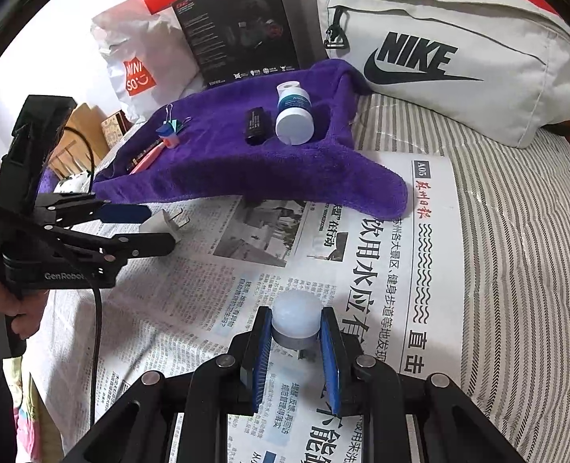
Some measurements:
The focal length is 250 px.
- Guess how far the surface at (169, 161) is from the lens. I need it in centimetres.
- Approximately 29 centimetres.
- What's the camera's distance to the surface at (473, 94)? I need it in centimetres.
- It's roughly 17 centimetres from the lens.
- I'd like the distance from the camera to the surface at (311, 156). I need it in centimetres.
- 16 centimetres from the camera.
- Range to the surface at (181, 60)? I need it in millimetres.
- Roughly 383 millimetres from the viewpoint.
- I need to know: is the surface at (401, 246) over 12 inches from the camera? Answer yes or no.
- no
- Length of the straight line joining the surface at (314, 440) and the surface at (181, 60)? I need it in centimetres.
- I'd say 59 centimetres.
